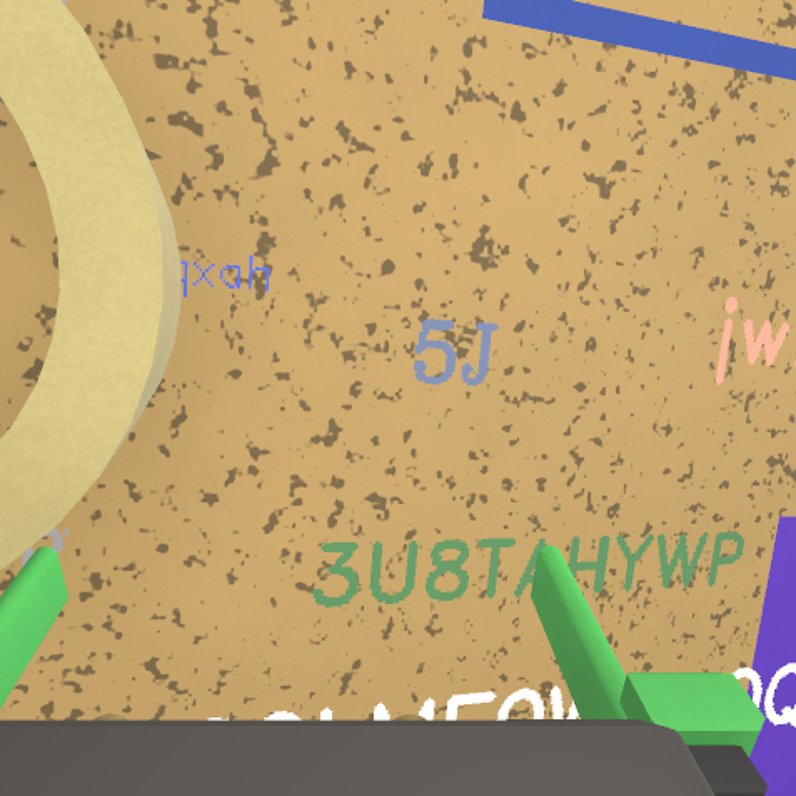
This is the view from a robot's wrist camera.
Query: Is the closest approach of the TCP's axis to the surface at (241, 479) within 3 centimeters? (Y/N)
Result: Y
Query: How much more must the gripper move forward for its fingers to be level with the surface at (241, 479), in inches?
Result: ~0.9 inches
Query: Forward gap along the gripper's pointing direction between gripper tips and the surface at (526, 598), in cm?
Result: ~3.0 centimeters
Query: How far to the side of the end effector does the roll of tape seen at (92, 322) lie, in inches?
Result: 1.0 inches to the left
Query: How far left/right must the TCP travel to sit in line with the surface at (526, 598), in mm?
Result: 59 millimeters to the right
